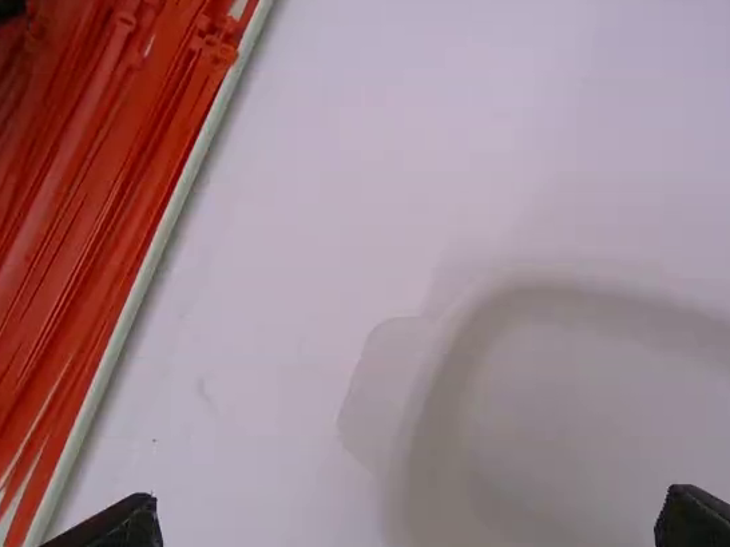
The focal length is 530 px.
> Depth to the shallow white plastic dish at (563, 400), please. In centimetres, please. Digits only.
23.1
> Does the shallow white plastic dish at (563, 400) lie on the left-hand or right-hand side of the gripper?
right
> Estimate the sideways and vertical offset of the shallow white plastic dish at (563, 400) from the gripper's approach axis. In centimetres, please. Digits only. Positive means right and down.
[6.6, 5.7]
